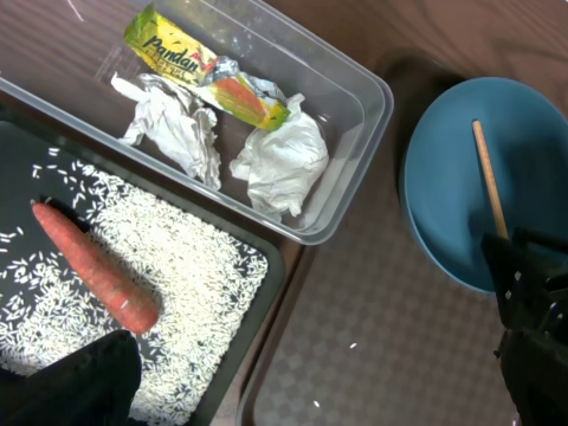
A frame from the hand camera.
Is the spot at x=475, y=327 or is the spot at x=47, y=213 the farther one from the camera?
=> The spot at x=475, y=327.
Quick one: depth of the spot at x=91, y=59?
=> About 33.5 centimeters.
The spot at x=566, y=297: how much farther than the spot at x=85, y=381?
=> About 15.0 centimeters.
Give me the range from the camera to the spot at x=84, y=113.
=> About 33.1 centimeters.
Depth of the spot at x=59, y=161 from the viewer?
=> About 32.3 centimeters.
